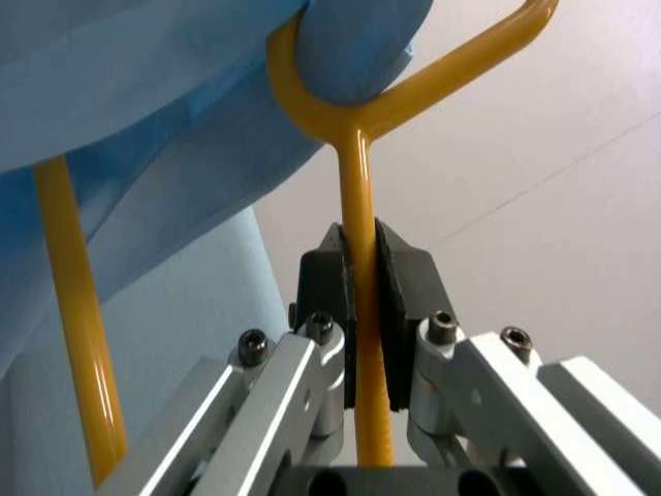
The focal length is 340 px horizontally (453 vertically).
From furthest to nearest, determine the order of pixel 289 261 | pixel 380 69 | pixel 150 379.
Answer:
pixel 289 261
pixel 150 379
pixel 380 69

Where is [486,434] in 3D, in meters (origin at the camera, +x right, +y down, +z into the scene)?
(0.034, 0.029, 0.070)

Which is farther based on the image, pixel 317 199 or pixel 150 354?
pixel 317 199

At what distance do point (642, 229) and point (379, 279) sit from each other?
28.27 inches

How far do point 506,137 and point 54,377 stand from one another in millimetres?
829

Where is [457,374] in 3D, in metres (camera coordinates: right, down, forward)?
(0.031, 0.022, 0.079)

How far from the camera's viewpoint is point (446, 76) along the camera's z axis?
13.0 cm

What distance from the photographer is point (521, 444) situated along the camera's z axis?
0.201 feet

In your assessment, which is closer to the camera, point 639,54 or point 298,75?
point 298,75

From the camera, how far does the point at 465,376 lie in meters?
0.076

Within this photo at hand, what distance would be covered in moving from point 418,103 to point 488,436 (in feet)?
0.309

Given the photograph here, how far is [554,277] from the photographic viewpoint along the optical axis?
1.915ft

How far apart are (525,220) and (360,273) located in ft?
1.957

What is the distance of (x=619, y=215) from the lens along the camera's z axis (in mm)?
593

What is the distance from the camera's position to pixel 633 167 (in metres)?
0.604

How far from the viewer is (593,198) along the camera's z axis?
0.600 m

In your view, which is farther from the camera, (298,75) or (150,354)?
(150,354)

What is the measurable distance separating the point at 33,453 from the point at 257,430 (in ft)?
1.998

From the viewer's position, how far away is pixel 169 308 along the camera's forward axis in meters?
0.541

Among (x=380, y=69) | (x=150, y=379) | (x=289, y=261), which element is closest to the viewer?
(x=380, y=69)

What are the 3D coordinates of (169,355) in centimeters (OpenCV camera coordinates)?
(-24.6, 12.5, 51.9)

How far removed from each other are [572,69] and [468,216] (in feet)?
1.011

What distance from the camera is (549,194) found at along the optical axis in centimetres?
60.8
